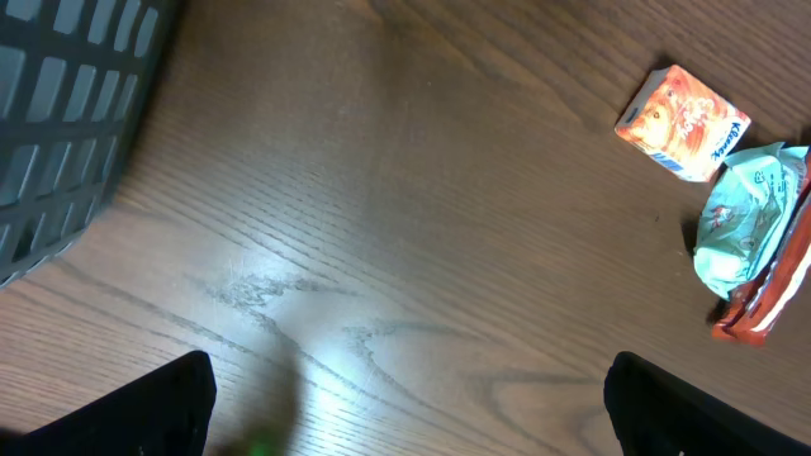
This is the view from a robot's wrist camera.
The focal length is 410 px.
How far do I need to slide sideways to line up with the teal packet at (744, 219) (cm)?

right by 25.1 centimetres

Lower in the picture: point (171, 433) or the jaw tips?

point (171, 433)

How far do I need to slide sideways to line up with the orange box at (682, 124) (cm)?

right by 19.0 centimetres

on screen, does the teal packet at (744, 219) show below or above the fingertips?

above

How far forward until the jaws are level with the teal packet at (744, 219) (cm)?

20.6 centimetres

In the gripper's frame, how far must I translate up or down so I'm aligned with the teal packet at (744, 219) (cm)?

down by 5.6 centimetres

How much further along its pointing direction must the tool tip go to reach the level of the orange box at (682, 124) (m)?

0.216 metres

